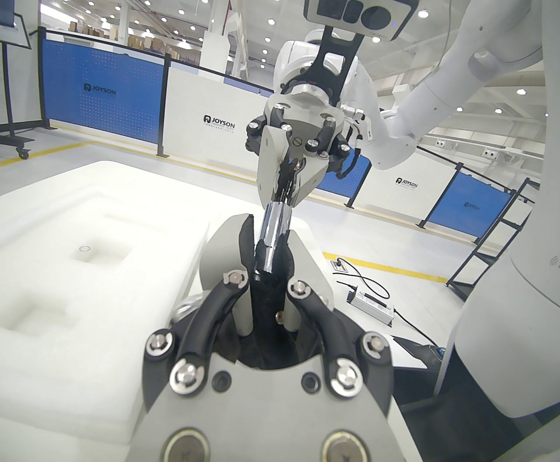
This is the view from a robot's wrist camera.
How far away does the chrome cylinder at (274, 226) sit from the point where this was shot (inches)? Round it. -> Approximately 5 inches
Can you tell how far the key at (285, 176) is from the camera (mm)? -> Approximately 140 millimeters
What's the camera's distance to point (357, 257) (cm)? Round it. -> Approximately 202 centimeters
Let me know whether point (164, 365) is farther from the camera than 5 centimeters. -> Yep
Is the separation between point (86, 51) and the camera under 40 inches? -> Nope
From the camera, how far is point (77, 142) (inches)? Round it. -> Approximately 92 inches
